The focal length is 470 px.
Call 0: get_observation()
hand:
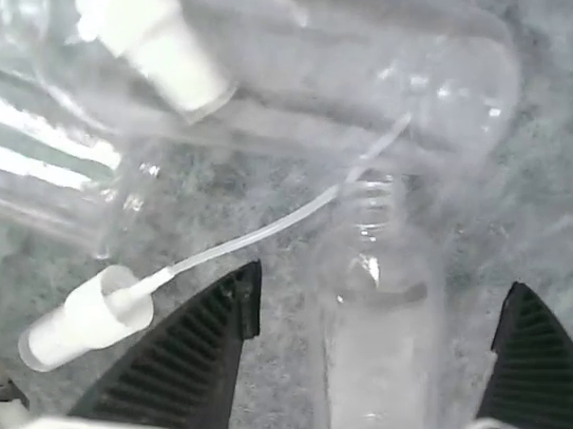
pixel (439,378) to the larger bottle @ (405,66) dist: 11.7 centimeters.
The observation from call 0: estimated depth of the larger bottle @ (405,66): 13.5 centimeters.
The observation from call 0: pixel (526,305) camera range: 10.8 centimeters.
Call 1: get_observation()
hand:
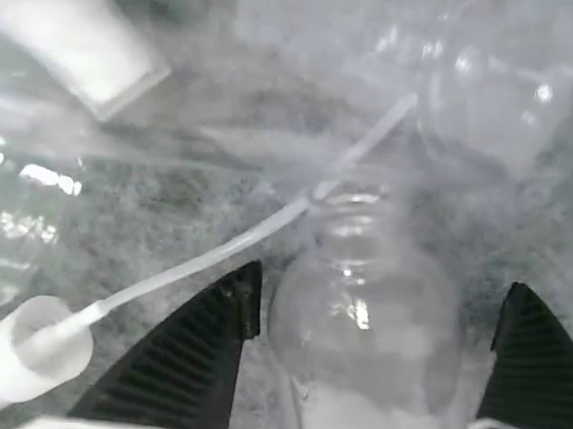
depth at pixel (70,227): 12.0 centimeters.
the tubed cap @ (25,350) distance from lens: 11.9 centimeters.
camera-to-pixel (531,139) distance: 10.2 centimeters.
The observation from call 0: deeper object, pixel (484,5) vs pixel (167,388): Pixel (484,5).
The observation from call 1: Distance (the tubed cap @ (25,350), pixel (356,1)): 11.0 centimeters.
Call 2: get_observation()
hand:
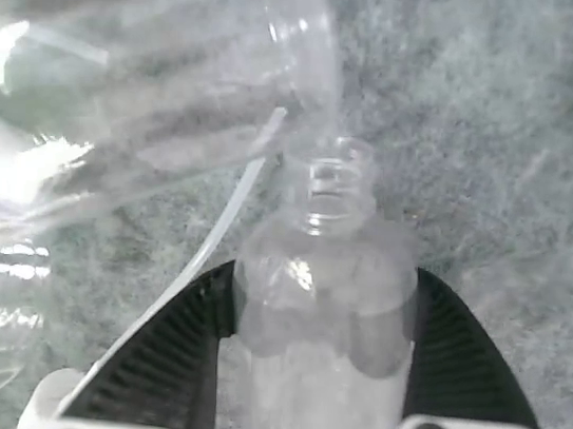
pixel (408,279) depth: 11.9 centimeters.
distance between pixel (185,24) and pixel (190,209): 4.6 centimeters.
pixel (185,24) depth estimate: 10.8 centimeters.
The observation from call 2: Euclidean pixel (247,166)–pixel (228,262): 2.7 centimeters.
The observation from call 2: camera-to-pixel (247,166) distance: 12.2 centimeters.
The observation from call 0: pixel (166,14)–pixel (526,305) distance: 10.7 centimeters.
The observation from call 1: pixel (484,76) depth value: 9.7 centimeters.
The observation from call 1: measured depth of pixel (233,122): 10.5 centimeters.
